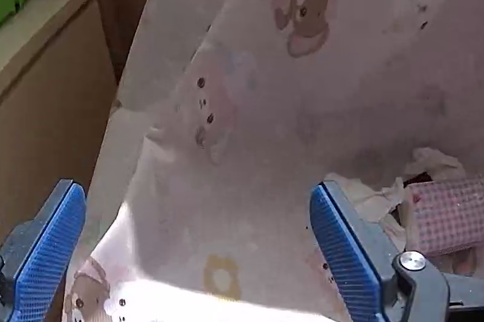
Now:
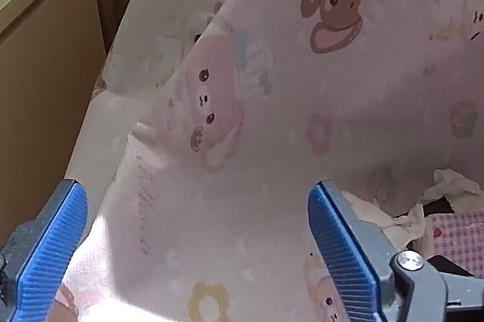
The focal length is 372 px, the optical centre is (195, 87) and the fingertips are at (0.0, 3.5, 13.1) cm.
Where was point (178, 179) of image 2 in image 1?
[187, 171]
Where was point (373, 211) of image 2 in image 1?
[355, 186]
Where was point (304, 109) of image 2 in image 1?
[289, 105]
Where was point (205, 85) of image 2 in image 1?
[203, 91]
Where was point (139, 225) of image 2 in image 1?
[158, 211]
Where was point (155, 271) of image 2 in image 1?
[174, 248]
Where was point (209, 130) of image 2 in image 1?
[210, 129]
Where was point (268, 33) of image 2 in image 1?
[251, 45]
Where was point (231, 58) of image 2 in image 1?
[222, 69]
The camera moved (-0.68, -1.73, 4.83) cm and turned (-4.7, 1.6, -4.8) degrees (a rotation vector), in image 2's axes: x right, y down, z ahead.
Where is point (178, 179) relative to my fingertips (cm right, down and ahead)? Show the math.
Match in image 1: (187, 171)
Lens distortion: small
With the camera's turn undone = (187, 171) rotated by (4.7, -1.6, 4.8) degrees = (171, 138)
Parallax in y = 138 - 179 = -41 px
Pixels from centre = 138 - 87 = 51 px
Depth = (focal length * move down - pixels from centre * move ahead) / parallax = (372 * (-1.73) - 51 * 4.83) / (-41) = (-643.56 - 246.33) / (-41) = -889.89 / (-41) = 21.7 cm
Right of the camera = (x - centre x) * depth / focal length = (178 - 195) * 21.7 / 372 = -1.0 cm
Down from the camera = (y - centre y) * depth / focal length = (179 - 87) * 21.7 / 372 = 5.4 cm
Offset = (right, down, depth) - fingertips = (-1.0, 5.4, 21.7) - (0.0, 3.5, 13.1) = (-1.0, 1.9, 8.6) cm
Between the fingers? no
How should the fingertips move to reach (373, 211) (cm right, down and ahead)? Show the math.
Match in image 1: (355, 186)
Lens distortion: too large to triangulate
Depth by eye ≈ 19.8 cm
Right of the camera ≈ 10.8 cm
Down from the camera ≈ 7.6 cm
Offset = (right, down, depth) - fingertips = (10.8, 7.6, 19.8) - (0.0, 3.5, 13.1) = (10.8, 4.1, 6.7) cm
Between the fingers? no
